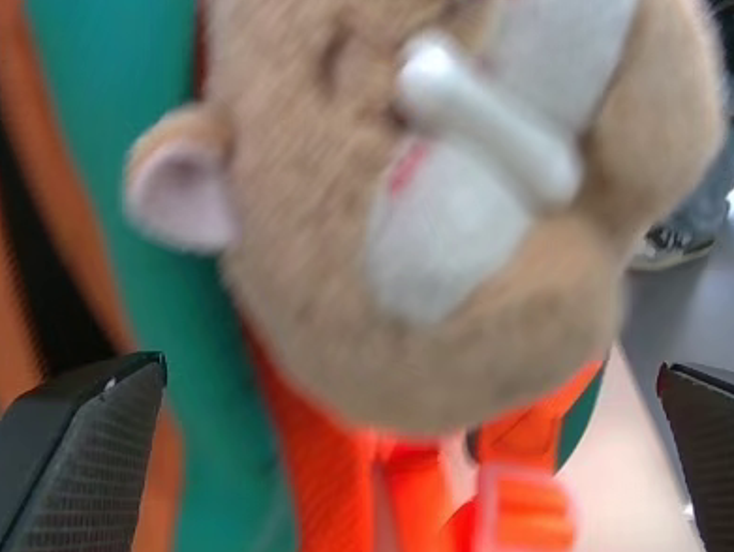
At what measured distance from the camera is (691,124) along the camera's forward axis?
0.096 metres

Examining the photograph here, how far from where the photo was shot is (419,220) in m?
0.091

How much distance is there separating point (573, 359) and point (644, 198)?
2.3cm

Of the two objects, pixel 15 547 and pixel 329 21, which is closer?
pixel 15 547

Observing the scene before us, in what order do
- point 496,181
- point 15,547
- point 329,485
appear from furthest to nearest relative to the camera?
1. point 329,485
2. point 496,181
3. point 15,547

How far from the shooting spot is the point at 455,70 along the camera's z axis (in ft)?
0.299

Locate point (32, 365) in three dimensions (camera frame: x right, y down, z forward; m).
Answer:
(-0.053, 0.014, 0.117)

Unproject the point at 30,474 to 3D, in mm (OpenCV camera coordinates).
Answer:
(-30, 18, 64)

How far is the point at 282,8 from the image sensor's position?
0.317 feet

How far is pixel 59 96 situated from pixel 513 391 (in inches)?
2.94

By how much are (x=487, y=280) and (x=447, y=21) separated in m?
0.032

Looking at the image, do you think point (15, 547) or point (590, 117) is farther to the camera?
point (590, 117)

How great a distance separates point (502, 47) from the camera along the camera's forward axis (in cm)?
9.2

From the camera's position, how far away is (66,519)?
6.7cm

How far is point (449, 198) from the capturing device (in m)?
0.091

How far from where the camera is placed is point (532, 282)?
93mm

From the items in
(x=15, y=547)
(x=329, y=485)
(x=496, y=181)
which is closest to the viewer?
(x=15, y=547)

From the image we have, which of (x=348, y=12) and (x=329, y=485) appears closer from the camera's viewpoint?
(x=348, y=12)

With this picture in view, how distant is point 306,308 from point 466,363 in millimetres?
22

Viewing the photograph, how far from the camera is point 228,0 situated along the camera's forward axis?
102 millimetres

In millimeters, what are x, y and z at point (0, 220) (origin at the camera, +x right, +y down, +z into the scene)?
(-54, -8, 109)
